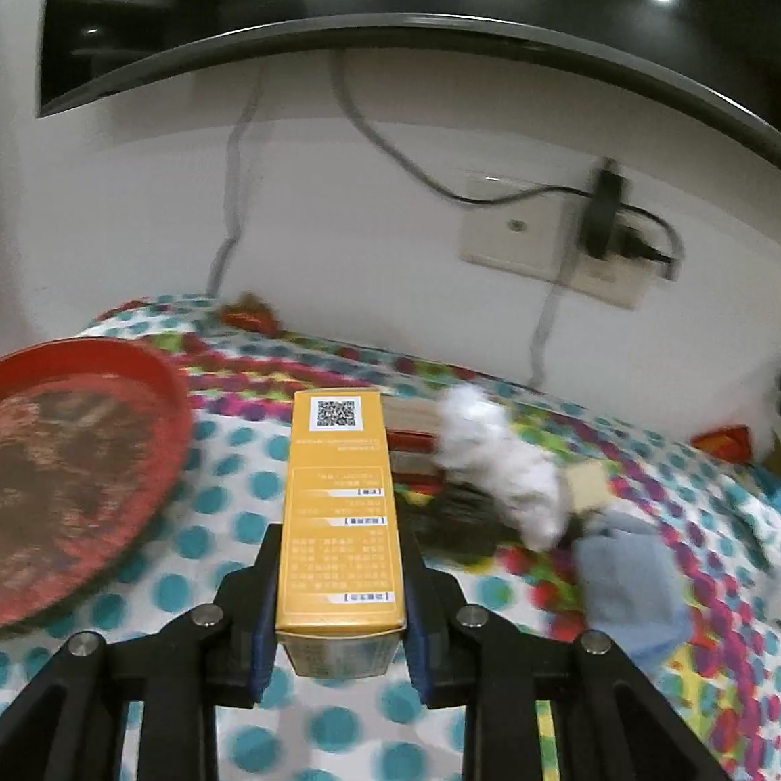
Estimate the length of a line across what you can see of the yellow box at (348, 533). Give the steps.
Real size ≈ 2.9 cm
Opposite edges: (282, 533), (397, 533)
Size in pixels = 397 - 282 = 115 px
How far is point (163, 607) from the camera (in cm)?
19.9
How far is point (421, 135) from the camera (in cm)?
29.7
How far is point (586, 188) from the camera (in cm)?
26.3
